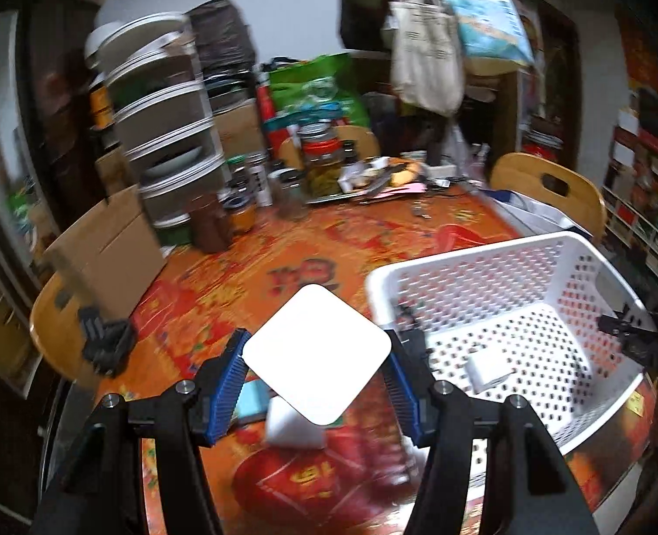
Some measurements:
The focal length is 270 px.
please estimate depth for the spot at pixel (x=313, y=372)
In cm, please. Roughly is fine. It's roughly 9 cm from the lens.
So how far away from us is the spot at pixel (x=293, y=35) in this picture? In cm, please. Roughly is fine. About 101 cm.
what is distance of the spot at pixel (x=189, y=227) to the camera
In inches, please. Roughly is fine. Looks like 25 in.
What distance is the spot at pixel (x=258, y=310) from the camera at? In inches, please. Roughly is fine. 17 in.
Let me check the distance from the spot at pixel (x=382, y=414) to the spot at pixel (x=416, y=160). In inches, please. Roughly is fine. About 28 in.
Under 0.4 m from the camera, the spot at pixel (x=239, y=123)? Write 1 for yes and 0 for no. 0
